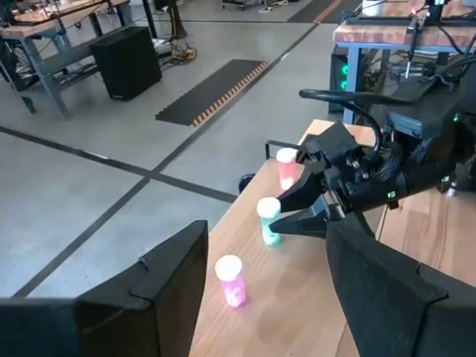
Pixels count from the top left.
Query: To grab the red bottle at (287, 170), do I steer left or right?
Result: right
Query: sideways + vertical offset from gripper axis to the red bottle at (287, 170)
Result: right 5.1 centimeters, down 8.8 centimeters
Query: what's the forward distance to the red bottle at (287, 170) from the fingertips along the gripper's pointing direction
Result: 34.7 centimeters
